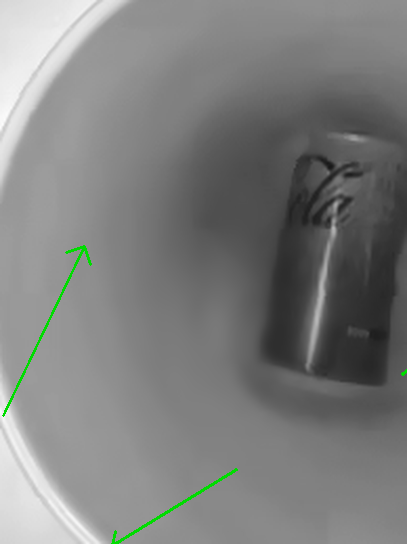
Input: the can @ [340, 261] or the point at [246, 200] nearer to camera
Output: the can @ [340, 261]
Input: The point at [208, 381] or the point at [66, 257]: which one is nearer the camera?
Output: the point at [66, 257]
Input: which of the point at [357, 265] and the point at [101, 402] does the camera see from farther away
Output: the point at [357, 265]
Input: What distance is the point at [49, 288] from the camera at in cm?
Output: ~29 cm
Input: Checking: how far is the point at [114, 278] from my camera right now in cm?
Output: ~34 cm
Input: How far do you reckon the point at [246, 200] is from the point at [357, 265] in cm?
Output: ~10 cm
